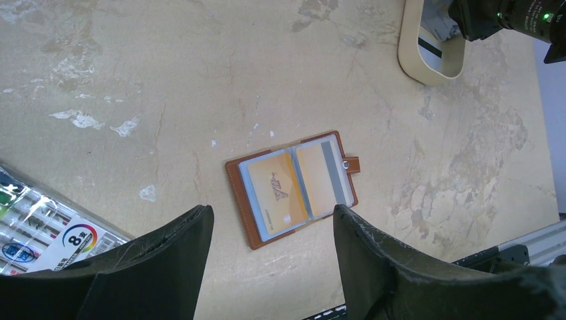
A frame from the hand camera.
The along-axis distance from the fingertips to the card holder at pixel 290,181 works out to 13.2 cm.
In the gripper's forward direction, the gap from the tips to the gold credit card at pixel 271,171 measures 13.6 cm.
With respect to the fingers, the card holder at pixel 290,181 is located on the right.
